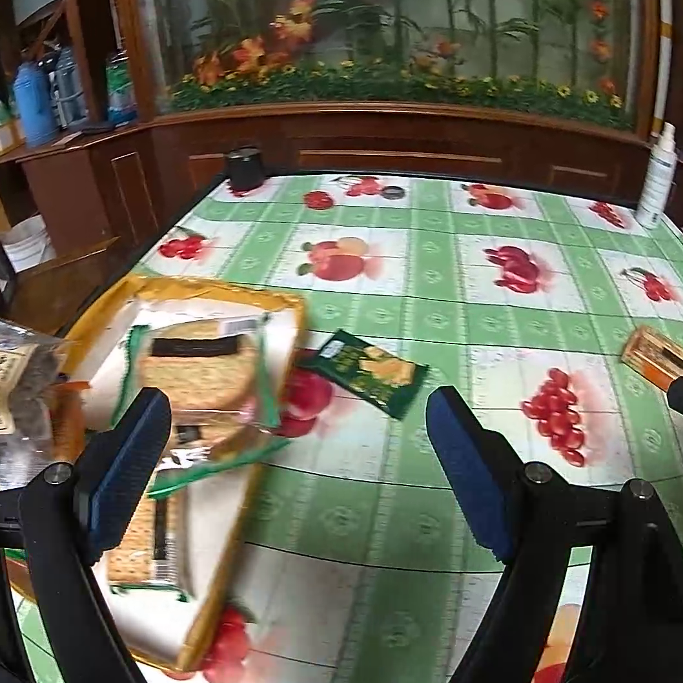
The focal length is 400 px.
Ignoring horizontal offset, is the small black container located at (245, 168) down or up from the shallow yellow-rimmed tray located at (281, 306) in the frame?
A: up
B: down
A
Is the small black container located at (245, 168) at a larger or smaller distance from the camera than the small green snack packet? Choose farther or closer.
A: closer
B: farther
B
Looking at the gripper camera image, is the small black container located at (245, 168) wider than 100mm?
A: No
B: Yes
A
